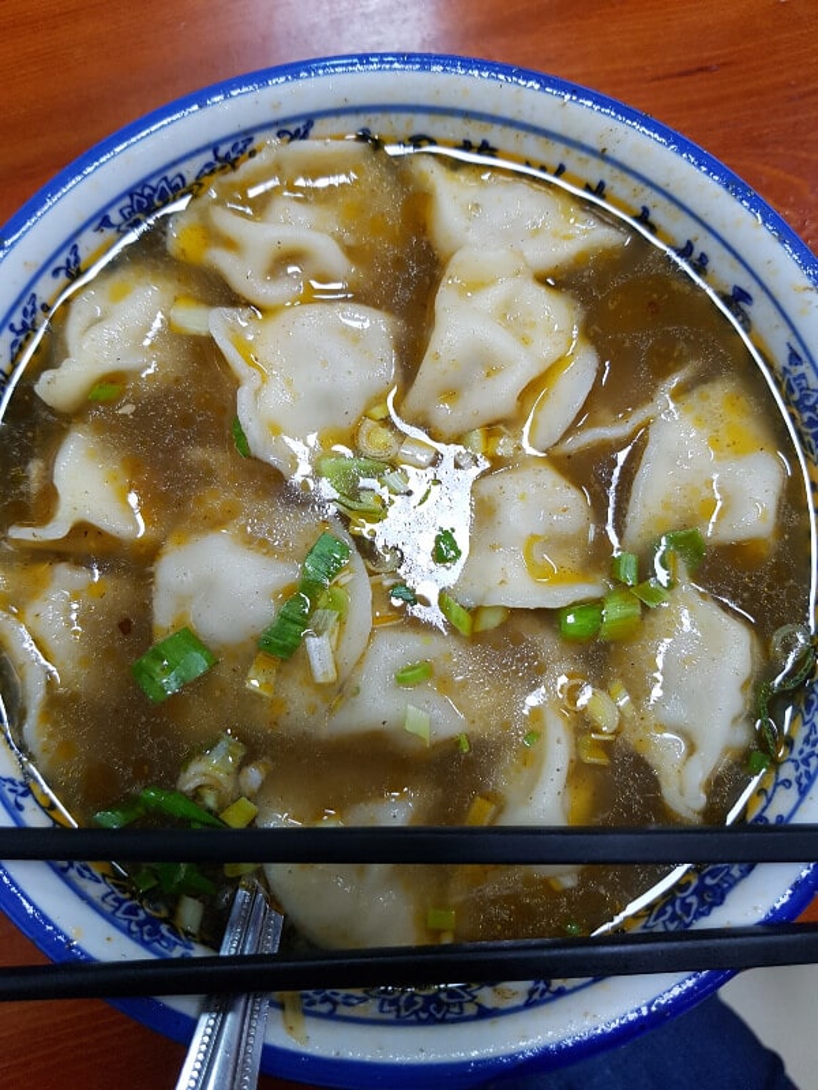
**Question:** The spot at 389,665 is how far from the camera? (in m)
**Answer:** About 0.229 m from the camera.

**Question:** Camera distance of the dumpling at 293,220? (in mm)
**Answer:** 243 mm.

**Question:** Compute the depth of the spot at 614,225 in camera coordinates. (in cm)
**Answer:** Estimated at 23.7 cm.

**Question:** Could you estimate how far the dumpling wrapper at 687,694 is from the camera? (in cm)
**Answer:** Depth: 23.1 cm.

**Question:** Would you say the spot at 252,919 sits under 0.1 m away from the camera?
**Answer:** nope

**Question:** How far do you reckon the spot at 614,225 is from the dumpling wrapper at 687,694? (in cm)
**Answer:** Somewhere around 11.1 cm.

